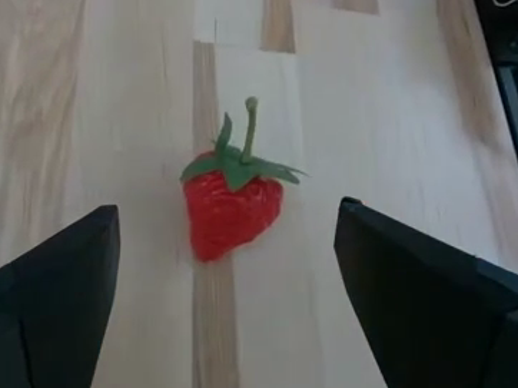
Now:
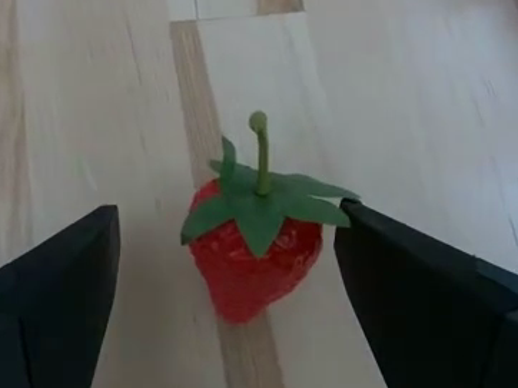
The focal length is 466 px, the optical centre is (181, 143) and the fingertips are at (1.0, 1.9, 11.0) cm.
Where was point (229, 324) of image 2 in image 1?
[202, 262]
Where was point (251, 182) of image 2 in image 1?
[237, 152]
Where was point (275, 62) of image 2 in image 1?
[268, 86]
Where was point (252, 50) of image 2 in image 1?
[252, 74]
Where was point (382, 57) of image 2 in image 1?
[349, 101]
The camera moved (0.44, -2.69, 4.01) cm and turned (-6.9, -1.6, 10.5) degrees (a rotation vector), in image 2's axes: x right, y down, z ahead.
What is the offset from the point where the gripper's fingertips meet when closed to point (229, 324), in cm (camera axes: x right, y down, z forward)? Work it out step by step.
In image 1: (202, 262)
Lens distortion: small
With the camera's turn undone = (202, 262) rotated by (6.9, 1.6, -10.5) degrees = (230, 197)
Parallax in y = 197 - 324 = -127 px
Pixels from centre = 197 - 143 = 54 px
Depth = (focal length · move down - pixels from centre · move ahead) / parallax = (466 · (-2.69) - 54 · 4.01) / (-127) = (-1253.54 - 216.54) / (-127) = -1470.08 / (-127) = 11.6 cm
Right of the camera = (x - centre x) · depth / focal length = (229 - 181) · 11.6 / 466 = 1.2 cm
Down from the camera = (y - centre y) · depth / focal length = (324 - 143) · 11.6 / 466 = 4.5 cm
From the fingertips = (right, down, depth) - fingertips = (1.2, 4.5, 11.6) - (1.0, 1.9, 11.0) = (0.2, 2.6, 0.6) cm
Between the fingers? no
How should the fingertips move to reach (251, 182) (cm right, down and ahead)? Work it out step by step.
In image 1: (237, 152)
Lens distortion: small
With the camera's turn undone = (237, 152) rotated by (6.9, 1.6, -10.5) degrees = (246, 84)
Parallax in y = 84 - 182 = -98 px
Pixels from centre = 84 - 143 = -59 px
Depth = (focal length · move down - pixels from centre · move ahead) / parallax = (466 · (-2.69) - (-59) · 4.01) / (-98) = (-1253.54 - (-236.59)) / (-98) = -1016.95 / (-98) = 10.4 cm
Right of the camera = (x - centre x) · depth / focal length = (251 - 181) · 10.4 / 466 = 1.6 cm
Down from the camera = (y - centre y) · depth / focal length = (182 - 143) · 10.4 / 466 = 0.9 cm
From the fingertips = (right, down, depth) - fingertips = (1.6, 0.9, 10.4) - (1.0, 1.9, 11.0) = (0.6, -1.0, -0.6) cm
Between the fingers? maybe
